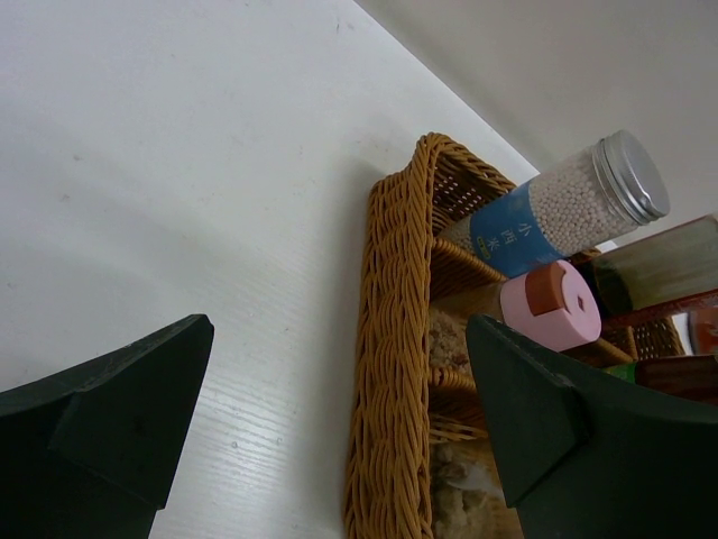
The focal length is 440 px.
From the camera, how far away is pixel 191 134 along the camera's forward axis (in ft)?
0.869

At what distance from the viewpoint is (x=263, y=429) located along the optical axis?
224mm

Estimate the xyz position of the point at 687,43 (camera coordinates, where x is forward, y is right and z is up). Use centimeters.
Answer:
(44.8, 34.7, 24.0)

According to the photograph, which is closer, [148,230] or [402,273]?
[148,230]

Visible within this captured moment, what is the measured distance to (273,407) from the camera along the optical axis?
0.231 meters

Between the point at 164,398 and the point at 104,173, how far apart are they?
158 mm

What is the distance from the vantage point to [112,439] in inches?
3.60

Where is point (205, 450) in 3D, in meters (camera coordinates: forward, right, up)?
(0.203, -0.068, -0.082)

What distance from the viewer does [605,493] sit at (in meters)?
0.069

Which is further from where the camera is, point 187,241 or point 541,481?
point 187,241

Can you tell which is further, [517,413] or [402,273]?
[402,273]

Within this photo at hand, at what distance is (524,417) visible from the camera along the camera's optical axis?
10.1cm

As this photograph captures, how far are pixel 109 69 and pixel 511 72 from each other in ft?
1.443

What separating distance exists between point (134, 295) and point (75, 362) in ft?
0.128

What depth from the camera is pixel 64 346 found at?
0.186 metres

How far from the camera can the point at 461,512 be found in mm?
233

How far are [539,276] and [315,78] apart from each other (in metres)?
0.244
